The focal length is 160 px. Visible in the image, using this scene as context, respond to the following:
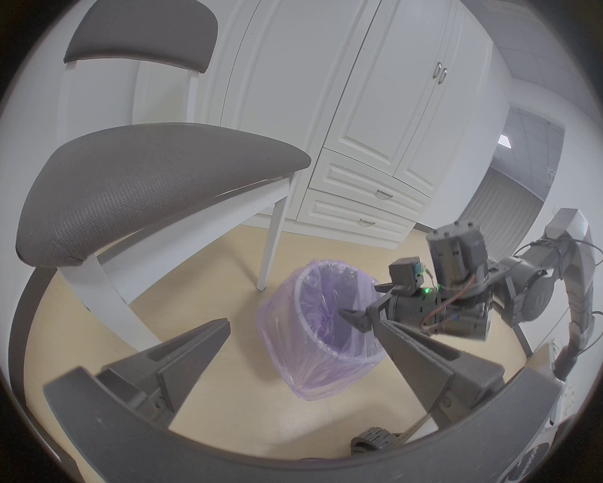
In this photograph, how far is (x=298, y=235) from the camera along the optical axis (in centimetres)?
86.9

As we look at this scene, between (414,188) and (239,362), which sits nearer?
(239,362)

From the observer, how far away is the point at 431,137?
590 millimetres

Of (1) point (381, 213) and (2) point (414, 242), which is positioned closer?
(1) point (381, 213)

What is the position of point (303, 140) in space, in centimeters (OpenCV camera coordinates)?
(1.1, -39.6, 56.7)

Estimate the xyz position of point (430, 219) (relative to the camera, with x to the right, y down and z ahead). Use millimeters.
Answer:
(1642, -292, 1714)

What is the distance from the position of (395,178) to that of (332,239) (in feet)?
1.575

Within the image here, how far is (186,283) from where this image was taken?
0.451 metres

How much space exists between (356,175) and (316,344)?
694 mm

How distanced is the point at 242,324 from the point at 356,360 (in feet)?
1.094

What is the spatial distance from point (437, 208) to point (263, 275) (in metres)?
2.177

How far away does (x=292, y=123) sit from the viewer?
51.9 centimetres

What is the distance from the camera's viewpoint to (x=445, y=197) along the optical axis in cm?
151.5

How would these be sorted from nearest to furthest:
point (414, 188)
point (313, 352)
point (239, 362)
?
point (313, 352), point (239, 362), point (414, 188)

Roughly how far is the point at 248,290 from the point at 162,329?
29.0 cm

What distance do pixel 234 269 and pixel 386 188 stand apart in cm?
79.9

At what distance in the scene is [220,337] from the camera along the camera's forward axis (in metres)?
0.079

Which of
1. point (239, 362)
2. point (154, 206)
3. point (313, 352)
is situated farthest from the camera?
point (239, 362)

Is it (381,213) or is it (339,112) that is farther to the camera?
(381,213)

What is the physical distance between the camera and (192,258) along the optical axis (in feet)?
1.747

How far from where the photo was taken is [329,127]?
0.546 metres

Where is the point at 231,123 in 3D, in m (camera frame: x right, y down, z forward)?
(-0.252, -0.431, 0.482)

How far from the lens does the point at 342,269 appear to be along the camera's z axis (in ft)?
1.236
